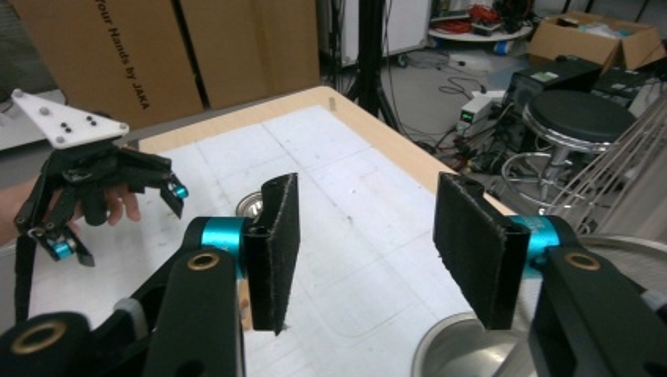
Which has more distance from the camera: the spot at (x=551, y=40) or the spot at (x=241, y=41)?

The spot at (x=551, y=40)

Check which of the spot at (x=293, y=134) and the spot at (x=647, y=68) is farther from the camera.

The spot at (x=647, y=68)

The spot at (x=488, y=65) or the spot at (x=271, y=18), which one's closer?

The spot at (x=271, y=18)

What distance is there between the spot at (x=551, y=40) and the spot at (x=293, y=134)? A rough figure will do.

2.4 metres

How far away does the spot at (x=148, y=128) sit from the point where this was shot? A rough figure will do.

1.9 metres

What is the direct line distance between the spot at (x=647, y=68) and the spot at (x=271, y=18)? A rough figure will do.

2.4 metres

